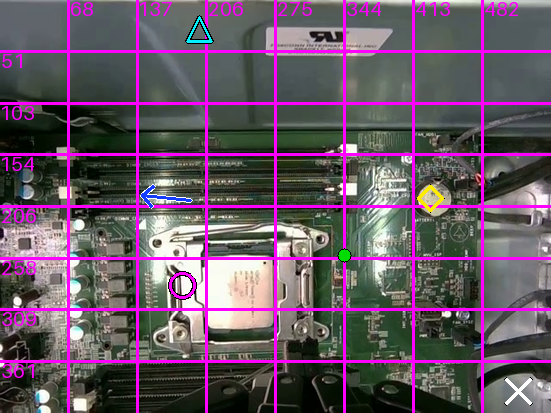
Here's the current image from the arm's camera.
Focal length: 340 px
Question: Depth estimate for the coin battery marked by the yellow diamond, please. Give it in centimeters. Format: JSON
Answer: {"estimate_cm": 19.6}

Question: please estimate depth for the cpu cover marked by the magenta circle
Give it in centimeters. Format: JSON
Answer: {"estimate_cm": 19.2}

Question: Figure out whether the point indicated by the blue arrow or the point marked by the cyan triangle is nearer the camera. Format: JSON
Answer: {"estimate": "point marked by the cyan triangle"}

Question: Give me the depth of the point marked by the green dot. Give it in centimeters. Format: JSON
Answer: {"estimate_cm": 20.2}

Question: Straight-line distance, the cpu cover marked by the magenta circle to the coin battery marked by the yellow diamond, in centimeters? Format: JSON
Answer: {"estimate_cm": 15.0}

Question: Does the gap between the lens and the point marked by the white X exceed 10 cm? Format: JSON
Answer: {"estimate": true}

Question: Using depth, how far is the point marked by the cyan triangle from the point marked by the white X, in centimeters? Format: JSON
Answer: {"estimate_cm": 28.6}

